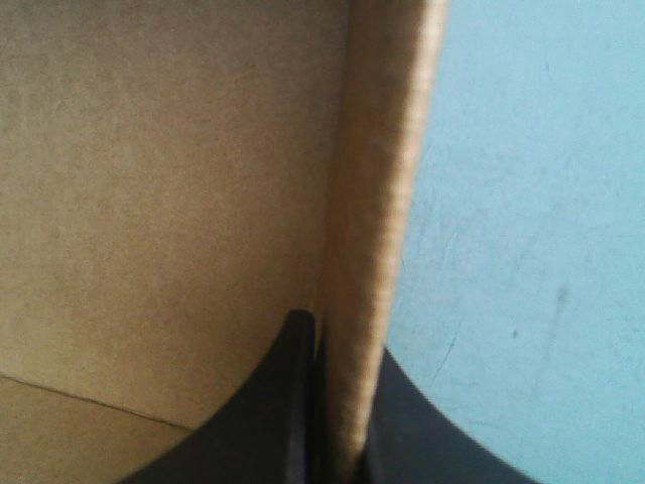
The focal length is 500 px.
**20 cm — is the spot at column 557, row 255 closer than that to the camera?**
No

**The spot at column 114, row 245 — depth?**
17.4 cm

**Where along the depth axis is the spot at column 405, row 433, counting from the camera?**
7.2 cm

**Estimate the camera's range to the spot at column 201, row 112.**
16.0 cm

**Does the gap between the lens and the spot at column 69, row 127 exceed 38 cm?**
No

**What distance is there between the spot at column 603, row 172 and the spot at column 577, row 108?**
4.2 cm

